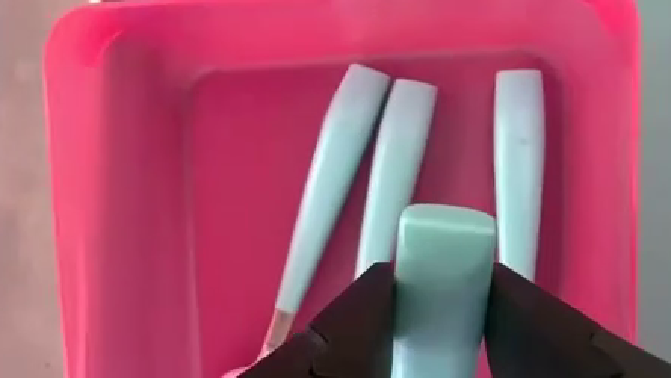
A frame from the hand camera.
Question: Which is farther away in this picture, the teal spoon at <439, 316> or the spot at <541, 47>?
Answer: The spot at <541, 47>

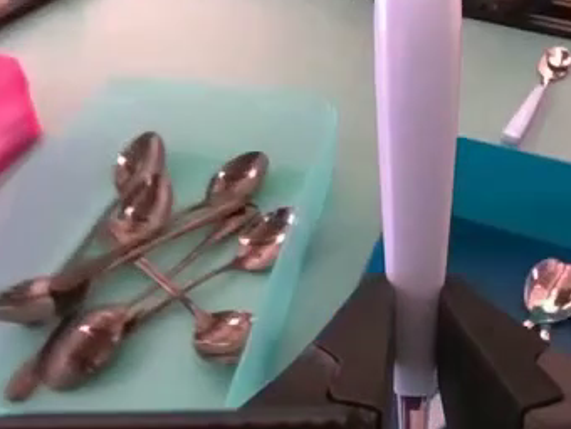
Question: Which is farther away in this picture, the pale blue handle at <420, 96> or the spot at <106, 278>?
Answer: The spot at <106, 278>

